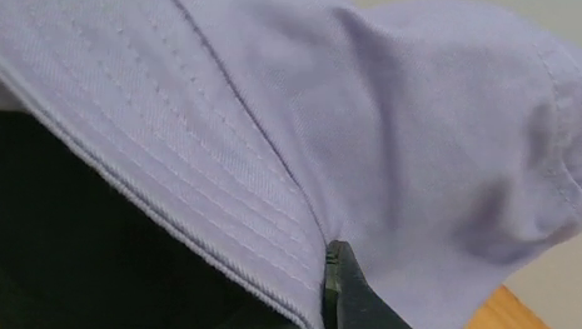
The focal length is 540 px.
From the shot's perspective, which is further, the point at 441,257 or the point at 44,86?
the point at 441,257

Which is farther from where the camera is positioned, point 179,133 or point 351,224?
point 351,224

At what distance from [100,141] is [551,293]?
60.3 cm

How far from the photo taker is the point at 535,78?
0.13 meters

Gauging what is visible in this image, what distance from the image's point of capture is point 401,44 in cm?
12.3

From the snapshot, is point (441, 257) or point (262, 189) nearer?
point (262, 189)

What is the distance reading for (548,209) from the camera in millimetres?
145

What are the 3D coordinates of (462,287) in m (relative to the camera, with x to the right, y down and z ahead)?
(0.052, 0.037, 0.156)

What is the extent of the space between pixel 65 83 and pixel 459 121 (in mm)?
86

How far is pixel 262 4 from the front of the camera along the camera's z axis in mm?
127

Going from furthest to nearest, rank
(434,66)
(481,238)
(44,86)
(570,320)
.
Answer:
(570,320) → (481,238) → (434,66) → (44,86)

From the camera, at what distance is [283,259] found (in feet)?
0.34

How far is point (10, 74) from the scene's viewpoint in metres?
0.10

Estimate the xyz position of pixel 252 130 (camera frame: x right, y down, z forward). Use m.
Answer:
(-0.008, -0.007, 0.118)

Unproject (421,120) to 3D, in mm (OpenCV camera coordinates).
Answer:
(32, -11, 128)

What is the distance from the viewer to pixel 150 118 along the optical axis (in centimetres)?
10.7

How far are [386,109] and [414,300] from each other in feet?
0.19

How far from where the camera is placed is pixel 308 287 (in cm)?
10.3

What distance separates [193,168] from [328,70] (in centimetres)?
4.2

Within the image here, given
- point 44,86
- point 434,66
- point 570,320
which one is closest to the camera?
point 44,86

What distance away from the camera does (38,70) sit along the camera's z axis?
0.10m

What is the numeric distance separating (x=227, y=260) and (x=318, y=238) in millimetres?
32
